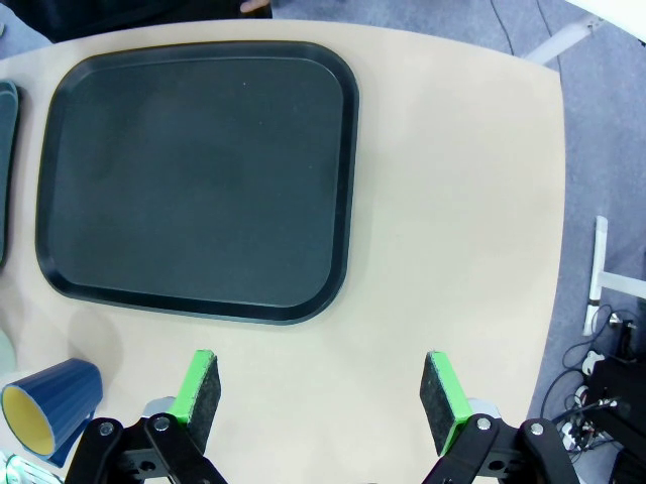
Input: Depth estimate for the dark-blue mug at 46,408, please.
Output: Roughly 23.8 centimetres from the viewpoint.
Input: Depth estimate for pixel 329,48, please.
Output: Roughly 32.2 centimetres from the viewpoint.
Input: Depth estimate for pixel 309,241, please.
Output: Roughly 33.6 centimetres from the viewpoint.
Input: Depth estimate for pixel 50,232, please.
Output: Roughly 33.2 centimetres from the viewpoint.
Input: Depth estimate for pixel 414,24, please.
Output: Roughly 110.1 centimetres from the viewpoint.
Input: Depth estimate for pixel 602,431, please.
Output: Roughly 101.7 centimetres from the viewpoint.
